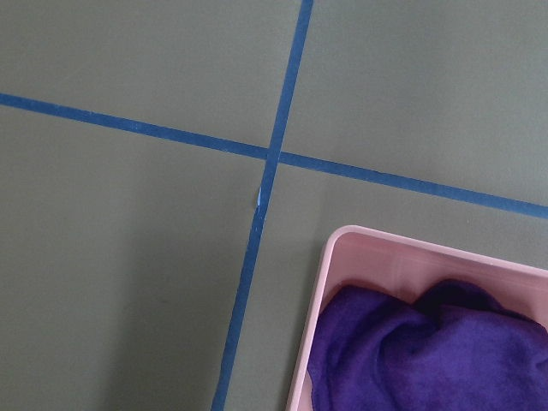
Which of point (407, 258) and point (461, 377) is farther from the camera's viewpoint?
point (407, 258)

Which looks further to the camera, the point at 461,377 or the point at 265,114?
the point at 265,114

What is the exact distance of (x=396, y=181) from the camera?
13.16 inches

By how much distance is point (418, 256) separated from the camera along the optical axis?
32.6cm

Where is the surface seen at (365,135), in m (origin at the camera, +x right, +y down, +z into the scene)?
(0.077, -0.058, 0.337)

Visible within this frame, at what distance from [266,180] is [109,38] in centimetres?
18.6

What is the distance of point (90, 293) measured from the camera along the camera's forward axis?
13.13 inches

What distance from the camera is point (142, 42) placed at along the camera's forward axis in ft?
1.133

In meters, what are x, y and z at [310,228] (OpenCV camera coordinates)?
(0.030, 0.020, 0.333)

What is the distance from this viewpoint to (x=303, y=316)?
329 mm

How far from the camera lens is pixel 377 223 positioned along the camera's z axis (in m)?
0.332

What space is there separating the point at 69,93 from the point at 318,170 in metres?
0.225

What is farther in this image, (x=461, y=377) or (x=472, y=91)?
(x=472, y=91)

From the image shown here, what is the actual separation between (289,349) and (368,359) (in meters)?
0.064

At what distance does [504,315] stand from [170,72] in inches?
12.95

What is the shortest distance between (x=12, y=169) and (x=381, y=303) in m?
0.331

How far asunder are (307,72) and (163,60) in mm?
126

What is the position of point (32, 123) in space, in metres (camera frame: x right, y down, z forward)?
(-0.211, -0.070, 0.343)

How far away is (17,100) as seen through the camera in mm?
344

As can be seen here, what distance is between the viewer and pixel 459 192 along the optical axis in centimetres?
33.3

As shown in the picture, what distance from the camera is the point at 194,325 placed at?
33.1cm
